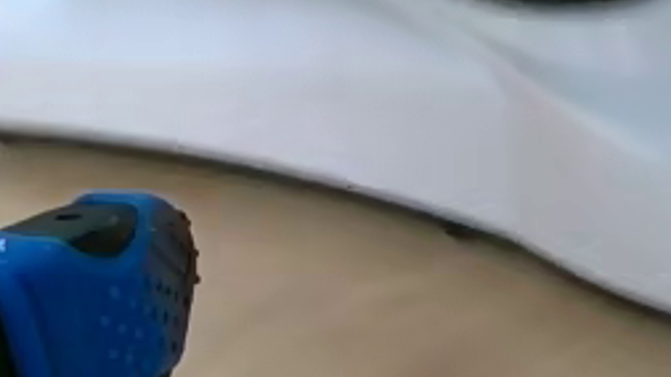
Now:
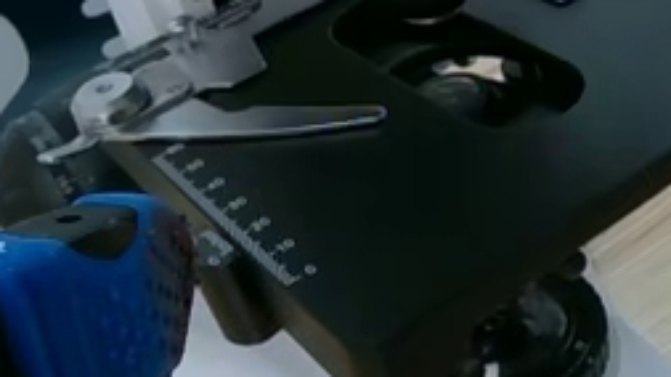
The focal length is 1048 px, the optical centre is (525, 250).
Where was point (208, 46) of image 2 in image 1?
out of view
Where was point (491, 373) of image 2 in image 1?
out of view
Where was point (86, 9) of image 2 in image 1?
out of view
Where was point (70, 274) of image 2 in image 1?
on the gripper
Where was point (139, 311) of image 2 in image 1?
on the gripper
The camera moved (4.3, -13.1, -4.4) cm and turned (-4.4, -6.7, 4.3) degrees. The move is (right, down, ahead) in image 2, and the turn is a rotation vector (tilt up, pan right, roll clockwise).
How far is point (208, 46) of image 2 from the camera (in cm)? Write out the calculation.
Same point in image 1: out of view, so can't triangulate
Estimated depth ≈ 25.0 cm
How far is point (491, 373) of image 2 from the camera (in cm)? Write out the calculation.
Same point in image 1: out of view, so can't triangulate
Estimated depth ≈ 28.7 cm
